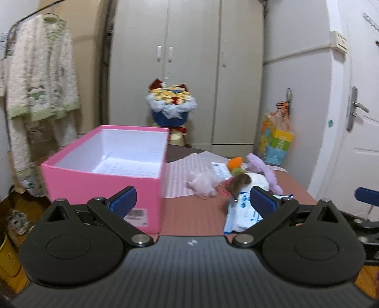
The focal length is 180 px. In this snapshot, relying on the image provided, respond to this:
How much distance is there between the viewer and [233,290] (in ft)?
0.12

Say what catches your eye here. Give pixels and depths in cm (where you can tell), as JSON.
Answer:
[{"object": "striped cloth", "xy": [187, 168]}, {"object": "grey wardrobe", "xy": [189, 70], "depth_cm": 105.4}, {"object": "purple plush", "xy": [263, 165], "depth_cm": 35.6}, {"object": "open pink box", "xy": [103, 175], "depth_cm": 21.7}, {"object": "reddish table", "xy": [196, 217], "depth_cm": 31.4}, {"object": "flower bouquet", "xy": [171, 106], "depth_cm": 83.3}]

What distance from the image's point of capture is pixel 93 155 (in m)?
0.42

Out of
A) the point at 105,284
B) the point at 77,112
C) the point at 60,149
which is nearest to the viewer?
the point at 105,284

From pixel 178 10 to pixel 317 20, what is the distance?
84.1 centimetres

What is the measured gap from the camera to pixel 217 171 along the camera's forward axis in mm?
453

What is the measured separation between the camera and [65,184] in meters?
0.22

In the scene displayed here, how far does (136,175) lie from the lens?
43.3 cm

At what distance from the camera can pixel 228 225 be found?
28.0 centimetres

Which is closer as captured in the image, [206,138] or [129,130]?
[129,130]

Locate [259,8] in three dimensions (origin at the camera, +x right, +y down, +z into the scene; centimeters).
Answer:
(51.5, -104.1, 95.9)

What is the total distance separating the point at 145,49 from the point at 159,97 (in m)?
0.40

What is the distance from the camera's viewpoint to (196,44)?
1004 mm

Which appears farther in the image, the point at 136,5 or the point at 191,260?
the point at 136,5

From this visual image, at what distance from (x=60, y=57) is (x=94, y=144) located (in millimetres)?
872

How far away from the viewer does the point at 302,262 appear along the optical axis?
0.04 m

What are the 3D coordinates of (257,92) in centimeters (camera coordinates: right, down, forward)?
(47.9, -38.6, 117.9)

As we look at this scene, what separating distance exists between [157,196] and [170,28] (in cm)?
108.2
